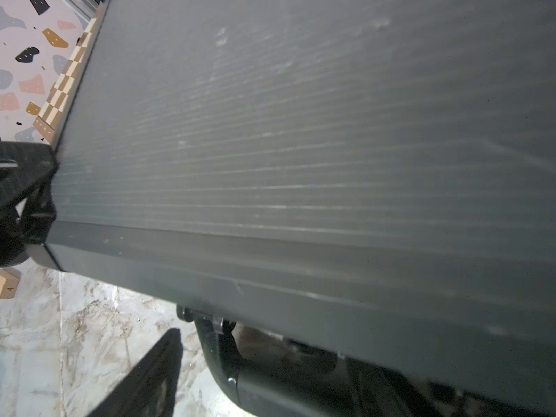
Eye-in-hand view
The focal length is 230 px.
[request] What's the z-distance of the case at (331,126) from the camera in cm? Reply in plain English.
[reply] The case at (331,126) has a depth from the camera of 6.0 cm.
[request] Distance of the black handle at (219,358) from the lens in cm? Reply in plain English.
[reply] Measured from the camera, the black handle at (219,358) is 13.1 cm away.
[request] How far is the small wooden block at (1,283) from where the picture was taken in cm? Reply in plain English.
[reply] The distance from the camera to the small wooden block at (1,283) comes out to 29.9 cm.
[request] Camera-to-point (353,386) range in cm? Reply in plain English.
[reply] The distance between the lens and point (353,386) is 8.9 cm.
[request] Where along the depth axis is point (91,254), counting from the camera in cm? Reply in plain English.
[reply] From where the picture was taken, point (91,254) is about 8.9 cm away.
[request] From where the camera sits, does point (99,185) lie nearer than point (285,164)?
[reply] No
